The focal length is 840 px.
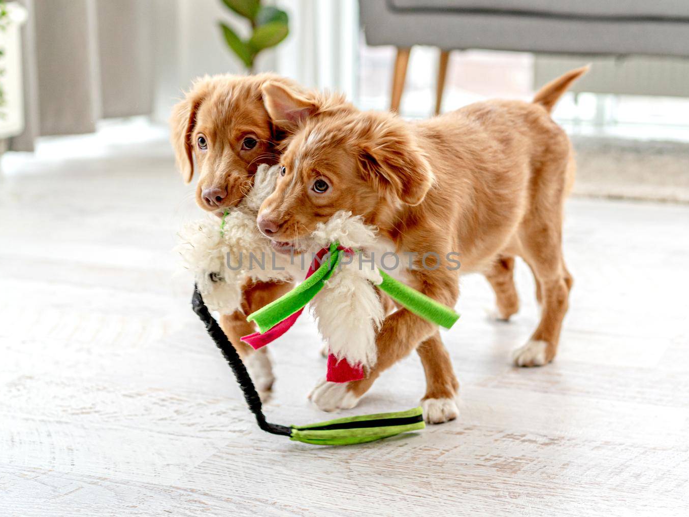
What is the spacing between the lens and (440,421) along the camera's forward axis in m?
1.27

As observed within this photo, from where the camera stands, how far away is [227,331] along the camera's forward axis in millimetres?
1316

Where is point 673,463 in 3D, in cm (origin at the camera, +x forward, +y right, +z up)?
(115, 45, -28)

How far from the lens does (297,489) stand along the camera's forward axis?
3.49 feet

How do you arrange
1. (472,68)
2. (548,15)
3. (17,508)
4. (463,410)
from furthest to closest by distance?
(472,68) → (548,15) → (463,410) → (17,508)

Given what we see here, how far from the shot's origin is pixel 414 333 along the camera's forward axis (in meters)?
1.13

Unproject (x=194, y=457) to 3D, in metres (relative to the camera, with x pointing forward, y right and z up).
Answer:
(1.15, -0.20, -0.27)

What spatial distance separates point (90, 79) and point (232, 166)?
2801 millimetres

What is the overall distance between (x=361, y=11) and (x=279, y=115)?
246 centimetres

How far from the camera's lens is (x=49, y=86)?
3.73 metres

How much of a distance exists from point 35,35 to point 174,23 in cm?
123

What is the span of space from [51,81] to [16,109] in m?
0.45

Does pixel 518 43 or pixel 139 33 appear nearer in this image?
pixel 518 43

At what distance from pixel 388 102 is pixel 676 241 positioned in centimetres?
204

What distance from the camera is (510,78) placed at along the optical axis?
5769 mm

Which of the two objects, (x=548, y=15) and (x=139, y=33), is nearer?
(x=548, y=15)

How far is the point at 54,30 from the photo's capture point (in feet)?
12.1

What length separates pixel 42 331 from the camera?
1.66 m

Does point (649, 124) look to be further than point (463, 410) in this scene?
Yes

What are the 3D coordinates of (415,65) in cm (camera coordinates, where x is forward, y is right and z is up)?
(561, 47, 128)

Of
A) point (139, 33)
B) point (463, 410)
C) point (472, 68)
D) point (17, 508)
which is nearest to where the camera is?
point (17, 508)

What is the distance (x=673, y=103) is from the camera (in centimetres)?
577

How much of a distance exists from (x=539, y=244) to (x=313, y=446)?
564mm
